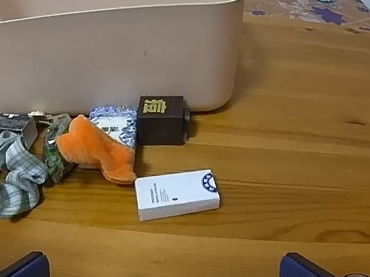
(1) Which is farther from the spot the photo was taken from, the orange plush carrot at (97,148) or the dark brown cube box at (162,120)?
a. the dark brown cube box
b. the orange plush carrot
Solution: a.
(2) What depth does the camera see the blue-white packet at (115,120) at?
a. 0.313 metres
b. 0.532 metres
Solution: a.
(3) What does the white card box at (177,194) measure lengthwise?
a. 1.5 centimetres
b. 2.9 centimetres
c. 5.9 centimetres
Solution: c.
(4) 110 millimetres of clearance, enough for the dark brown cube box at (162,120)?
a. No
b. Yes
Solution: b.
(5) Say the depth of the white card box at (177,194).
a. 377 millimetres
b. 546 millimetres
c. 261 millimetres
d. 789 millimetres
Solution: c.
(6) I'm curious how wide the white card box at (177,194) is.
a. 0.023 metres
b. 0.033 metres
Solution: b.
